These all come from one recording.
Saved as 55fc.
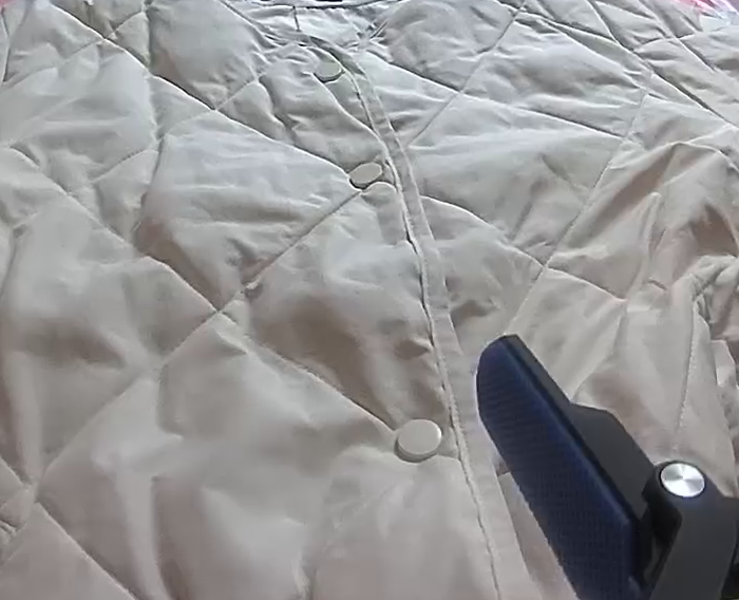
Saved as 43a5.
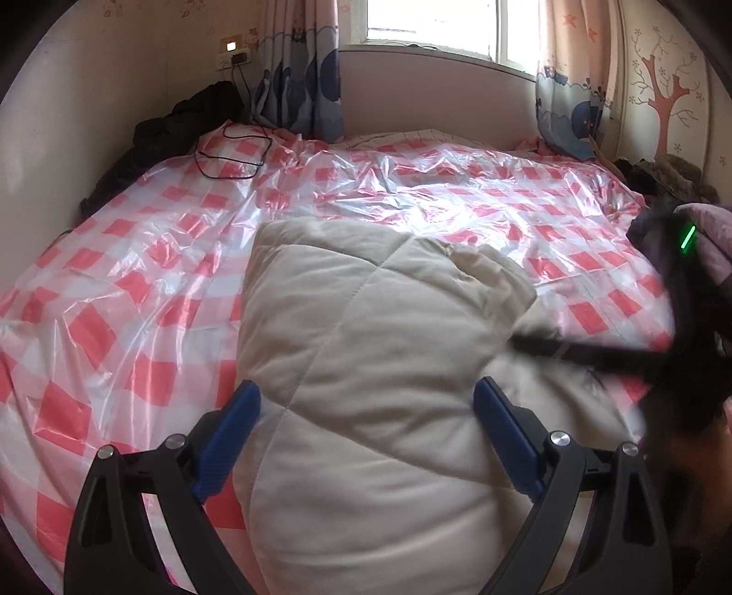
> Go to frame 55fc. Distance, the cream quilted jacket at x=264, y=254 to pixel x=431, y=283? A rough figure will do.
63 mm
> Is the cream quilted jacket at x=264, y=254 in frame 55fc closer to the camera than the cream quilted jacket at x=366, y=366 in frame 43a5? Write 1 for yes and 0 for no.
0
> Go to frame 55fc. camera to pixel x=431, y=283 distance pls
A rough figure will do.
243 mm
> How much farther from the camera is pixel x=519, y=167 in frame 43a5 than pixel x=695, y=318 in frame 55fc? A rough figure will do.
521 mm
